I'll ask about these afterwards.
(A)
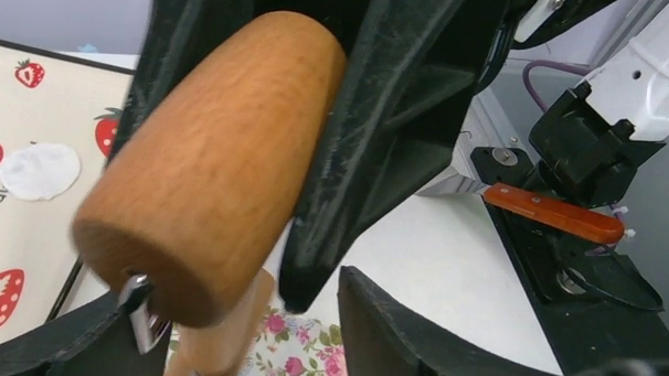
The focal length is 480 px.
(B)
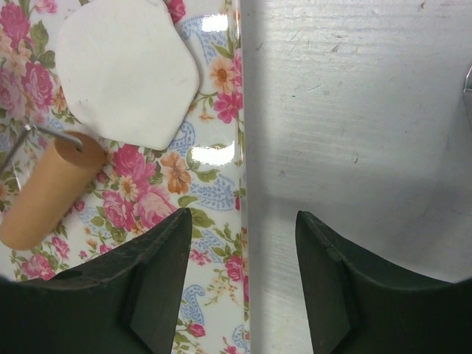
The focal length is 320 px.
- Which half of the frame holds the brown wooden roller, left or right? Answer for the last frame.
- Left
